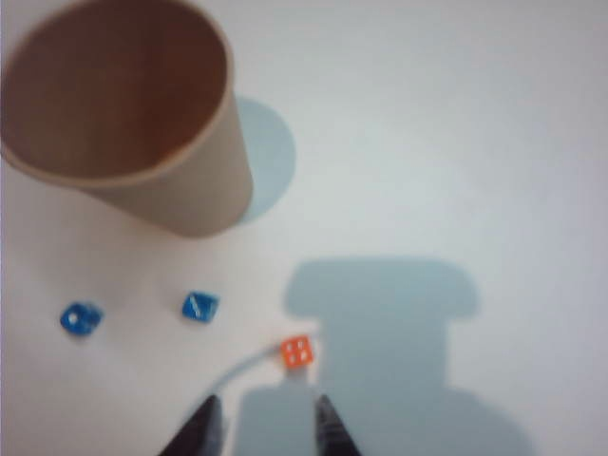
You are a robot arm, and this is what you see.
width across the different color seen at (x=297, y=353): 1.3 cm.
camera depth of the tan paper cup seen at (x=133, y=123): 19.6 cm.
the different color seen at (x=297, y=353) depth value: 18.7 cm.
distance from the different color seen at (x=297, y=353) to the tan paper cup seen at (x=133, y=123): 12.6 cm.
